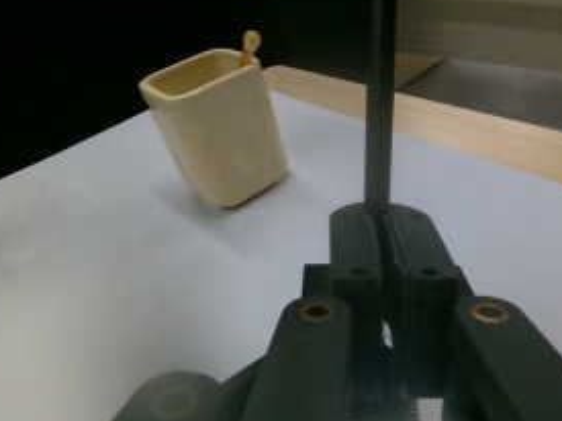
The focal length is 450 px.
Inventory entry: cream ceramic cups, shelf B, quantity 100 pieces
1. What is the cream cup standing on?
It is standing on a white surface.
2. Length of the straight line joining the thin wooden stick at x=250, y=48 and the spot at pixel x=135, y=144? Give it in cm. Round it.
27 cm
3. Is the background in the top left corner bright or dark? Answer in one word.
Dark
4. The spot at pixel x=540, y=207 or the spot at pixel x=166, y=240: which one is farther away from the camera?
the spot at pixel x=166, y=240
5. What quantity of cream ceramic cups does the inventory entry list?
100 pieces
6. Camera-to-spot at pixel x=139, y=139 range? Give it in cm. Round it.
57 cm
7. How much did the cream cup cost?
Can't tell from the photo.
